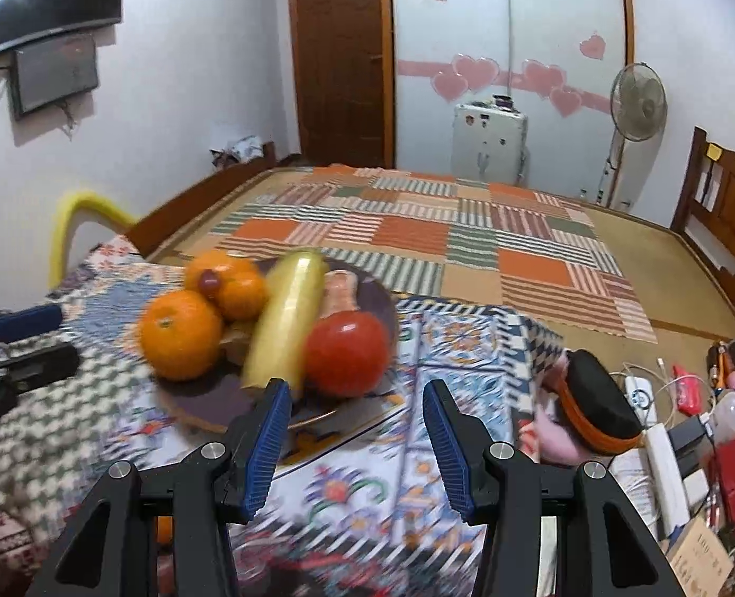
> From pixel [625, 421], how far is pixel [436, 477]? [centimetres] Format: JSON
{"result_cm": 25.2}
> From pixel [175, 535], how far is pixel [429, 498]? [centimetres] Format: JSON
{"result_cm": 14.7}
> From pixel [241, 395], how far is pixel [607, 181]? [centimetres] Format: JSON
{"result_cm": 214.9}
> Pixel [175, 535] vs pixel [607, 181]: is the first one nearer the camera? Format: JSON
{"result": true}
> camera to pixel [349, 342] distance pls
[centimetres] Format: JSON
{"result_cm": 16.8}
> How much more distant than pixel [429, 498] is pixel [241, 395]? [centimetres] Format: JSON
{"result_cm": 4.6}
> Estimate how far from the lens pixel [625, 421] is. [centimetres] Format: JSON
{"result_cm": 25.0}
